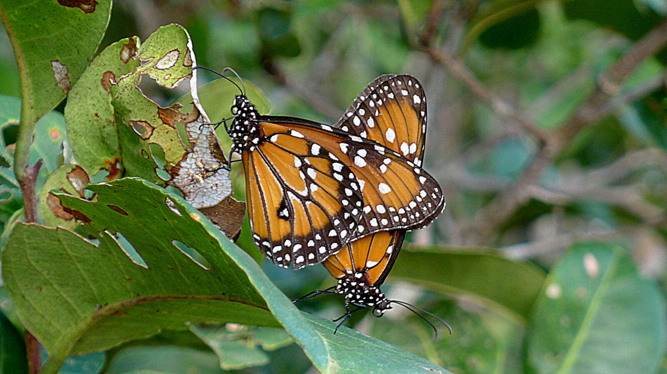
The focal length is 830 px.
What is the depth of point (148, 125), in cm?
15.3
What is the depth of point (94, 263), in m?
0.153
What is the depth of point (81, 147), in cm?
15.6
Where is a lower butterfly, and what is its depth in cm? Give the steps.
Pixel: (382, 245)
Edges: (340, 325), (396, 76)
Size in the image = √((396 - 340)² + (325 - 76)²) = 255 px
Actual size ≈ 6.3 cm
Depth = focal length · actual size / size in the image = 830 · 6.3 / 255 = 20.5 cm
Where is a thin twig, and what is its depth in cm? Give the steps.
Pixel: (31, 217)
Edges: (28, 166), (33, 372)
Size in the image = √((33 - 28)² + (372 - 166)²) = 206 px
Actual size ≈ 3.8 cm
Depth = focal length · actual size / size in the image = 830 · 3.8 / 206 = 15.3 cm
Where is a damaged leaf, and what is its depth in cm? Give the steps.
Pixel: (151, 125)
Edges: (99, 56), (235, 233)
Size in the image = √((235 - 99)² + (233 - 56)²) = 223 px
Actual size ≈ 4.1 cm
Depth = focal length · actual size / size in the image = 830 · 4.1 / 223 = 15.3 cm
